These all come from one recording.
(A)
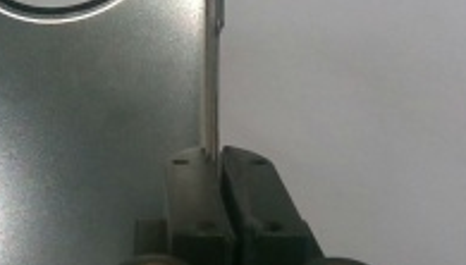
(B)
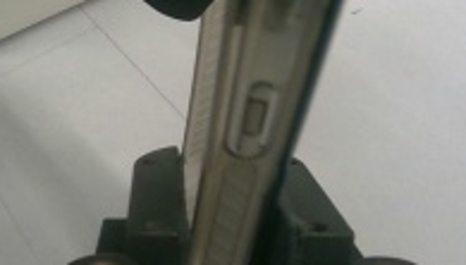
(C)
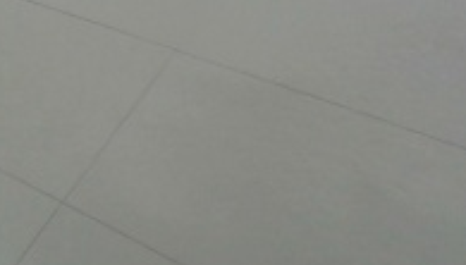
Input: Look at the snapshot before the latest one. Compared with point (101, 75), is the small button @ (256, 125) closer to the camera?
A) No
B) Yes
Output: B)
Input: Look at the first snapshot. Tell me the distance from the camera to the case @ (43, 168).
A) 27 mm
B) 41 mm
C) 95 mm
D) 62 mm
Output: C)
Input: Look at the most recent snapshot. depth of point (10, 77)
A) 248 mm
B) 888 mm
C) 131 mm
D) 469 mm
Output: A)
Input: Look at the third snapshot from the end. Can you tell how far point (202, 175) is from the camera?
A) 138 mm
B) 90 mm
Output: B)
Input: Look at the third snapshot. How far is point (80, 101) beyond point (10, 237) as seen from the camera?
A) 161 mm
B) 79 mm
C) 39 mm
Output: C)
